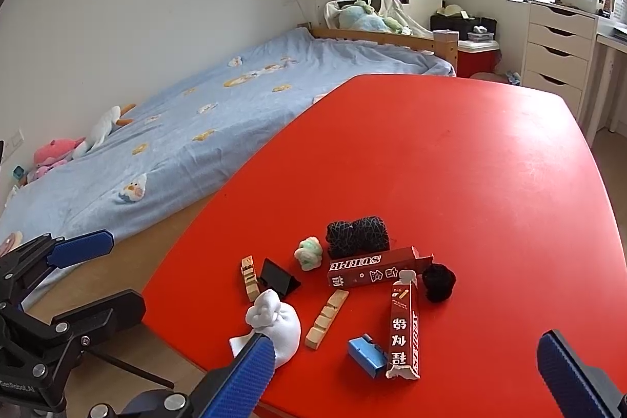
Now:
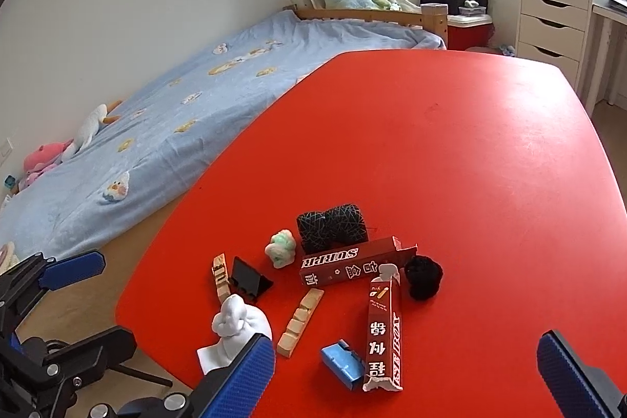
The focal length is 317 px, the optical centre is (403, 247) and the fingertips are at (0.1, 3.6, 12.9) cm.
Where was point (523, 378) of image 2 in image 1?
[526, 373]
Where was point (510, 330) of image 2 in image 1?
[514, 331]
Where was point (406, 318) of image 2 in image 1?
[423, 317]
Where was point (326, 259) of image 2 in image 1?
[352, 264]
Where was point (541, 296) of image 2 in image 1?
[541, 304]
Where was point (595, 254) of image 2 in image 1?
[589, 271]
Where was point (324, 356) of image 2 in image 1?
[350, 347]
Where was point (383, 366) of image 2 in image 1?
[404, 356]
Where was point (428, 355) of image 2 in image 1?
[442, 349]
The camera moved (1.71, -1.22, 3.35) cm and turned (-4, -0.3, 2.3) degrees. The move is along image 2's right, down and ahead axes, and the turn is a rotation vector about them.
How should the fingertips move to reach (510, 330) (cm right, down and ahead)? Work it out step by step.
Match in image 1: (514, 331)
Lens distortion: small
Without the rotation = (514, 331) rotated by (4, 0.3, -2.3) degrees = (517, 303)
Shift in y = 303 − 330 = -27 px
Pixels from centre = 303 − 247 = 56 px
Depth = (focal length × move down − pixels from centre × move ahead) / shift = (317 × (-1.22) − 56 × 3.35) / (-27) = (-386.74 − 187.6) / (-27) = -574.34 / (-27) = 21.3 cm
Right of the camera ≈ 7.7 cm
Down from the camera ≈ 5.9 cm
Offset = (right, down, depth) − fingertips = (7.7, 5.9, 21.3) − (0.1, 3.6, 12.9) = (7.6, 2.3, 8.4) cm
Would closing now pinch that exact spot? no
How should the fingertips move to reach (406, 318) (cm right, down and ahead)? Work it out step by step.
Match in image 1: (423, 317)
Lens distortion: small
Without the rotation = (423, 317) rotated by (4, 0.3, -2.3) degrees = (427, 293)
Shift in y = 293 − 318 = -25 px
Pixels from centre = 293 − 247 = 46 px
Depth = (focal length × move down − pixels from centre × move ahead) / shift = (317 × (-1.22) − 46 × 3.35) / (-25) = (-386.74 − 154.1) / (-25) = -540.84 / (-25) = 21.6 cm
Right of the camera = (x − centre x) × depth / focal length = (406 − 403) × 21.6 / 317 = 0.2 cm
Down from the camera = (y − centre y) × depth / focal length = (318 − 247) × 21.6 / 317 = 4.8 cm
Offset = (right, down, depth) − fingertips = (0.2, 4.8, 21.6) − (0.1, 3.6, 12.9) = (0.1, 1.2, 8.7) cm
Would closing now pinch that exact spot? no
